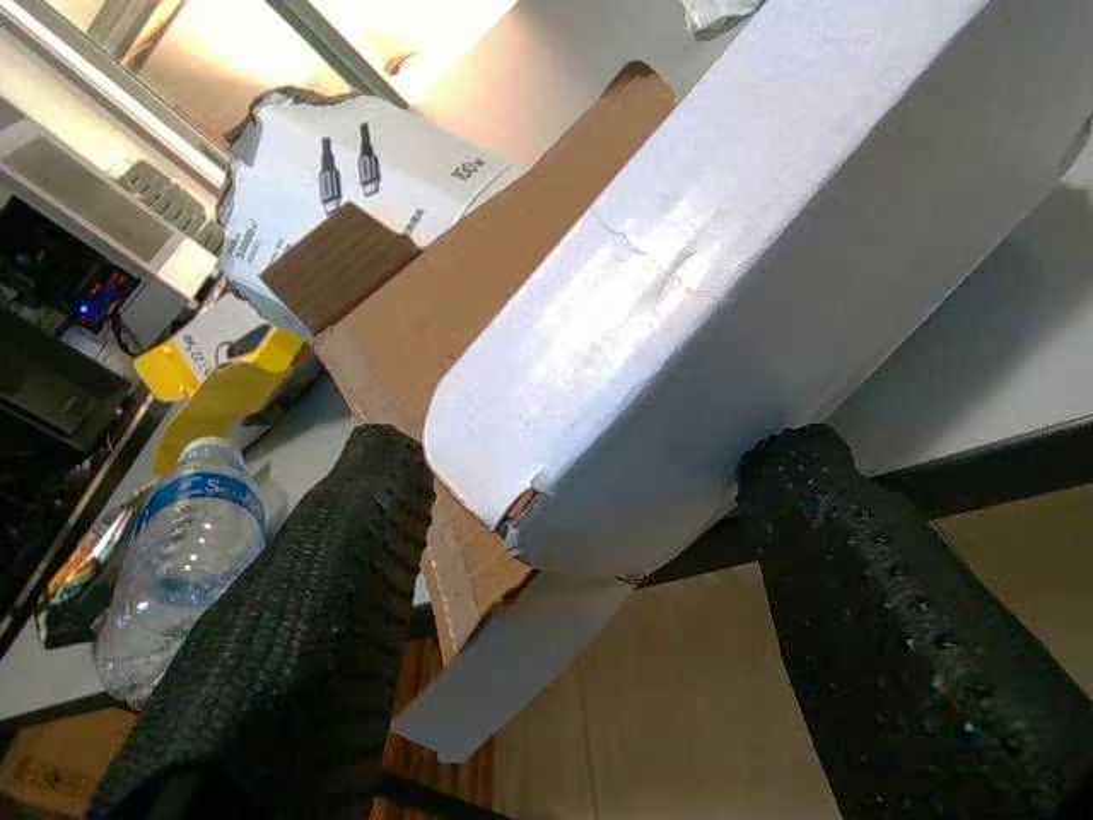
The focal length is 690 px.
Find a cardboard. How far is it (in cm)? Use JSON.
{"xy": [856, 152], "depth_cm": 7.9}
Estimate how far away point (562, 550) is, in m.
0.092
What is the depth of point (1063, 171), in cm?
10.3
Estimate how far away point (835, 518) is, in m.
0.074
